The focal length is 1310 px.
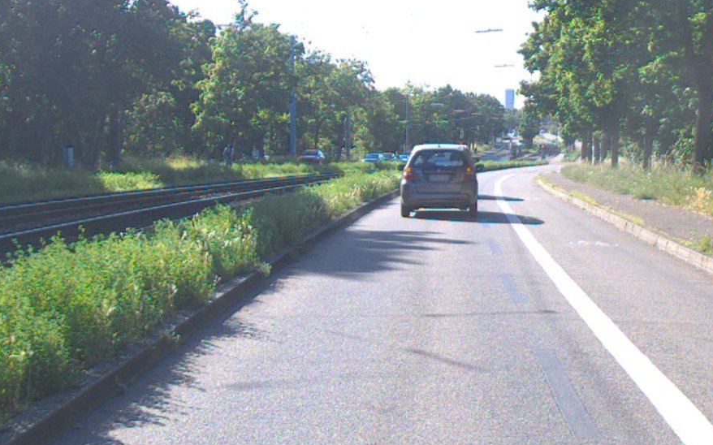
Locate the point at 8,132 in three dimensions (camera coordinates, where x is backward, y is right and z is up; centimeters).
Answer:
(-6787, -1746, 434)

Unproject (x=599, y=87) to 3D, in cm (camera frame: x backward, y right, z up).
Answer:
(-4709, 886, 467)

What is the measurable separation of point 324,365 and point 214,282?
3647 mm

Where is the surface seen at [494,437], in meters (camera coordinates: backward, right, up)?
(-6.83, 0.71, -1.06)

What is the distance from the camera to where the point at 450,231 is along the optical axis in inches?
896

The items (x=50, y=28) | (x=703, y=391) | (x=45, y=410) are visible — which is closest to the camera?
(x=45, y=410)

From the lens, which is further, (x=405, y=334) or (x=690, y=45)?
(x=690, y=45)

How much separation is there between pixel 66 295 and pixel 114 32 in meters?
49.1

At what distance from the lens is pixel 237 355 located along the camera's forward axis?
9525 millimetres

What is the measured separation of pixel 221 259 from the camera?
13.7 meters

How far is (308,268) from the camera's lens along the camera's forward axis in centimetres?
1623

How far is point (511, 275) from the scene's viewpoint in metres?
15.1

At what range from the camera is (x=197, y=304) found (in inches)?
450

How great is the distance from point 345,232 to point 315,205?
113cm

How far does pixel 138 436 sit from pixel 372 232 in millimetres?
15924

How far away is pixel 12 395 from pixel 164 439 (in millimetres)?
798

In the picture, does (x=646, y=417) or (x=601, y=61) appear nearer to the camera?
(x=646, y=417)

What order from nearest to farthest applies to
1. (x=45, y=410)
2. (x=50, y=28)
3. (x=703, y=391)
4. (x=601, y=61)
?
(x=45, y=410) → (x=703, y=391) → (x=601, y=61) → (x=50, y=28)

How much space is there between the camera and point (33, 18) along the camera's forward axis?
54.4 meters

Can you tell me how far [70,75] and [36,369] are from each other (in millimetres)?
50728

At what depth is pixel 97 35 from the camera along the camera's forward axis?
55.8 metres

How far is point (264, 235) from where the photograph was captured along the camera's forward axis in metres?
16.3
